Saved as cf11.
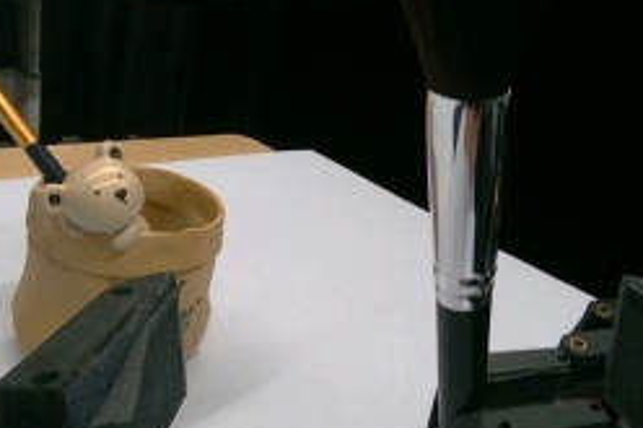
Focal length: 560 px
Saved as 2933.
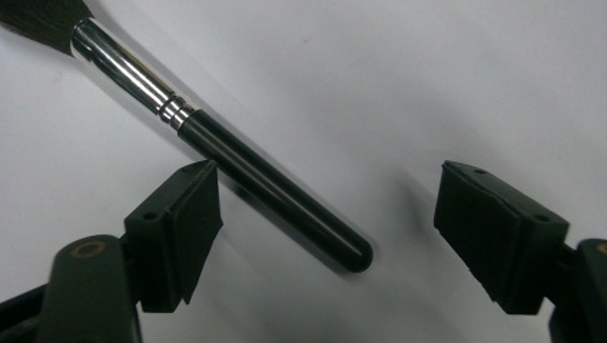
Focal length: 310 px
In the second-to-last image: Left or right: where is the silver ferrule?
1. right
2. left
1.

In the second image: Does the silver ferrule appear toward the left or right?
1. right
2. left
2.

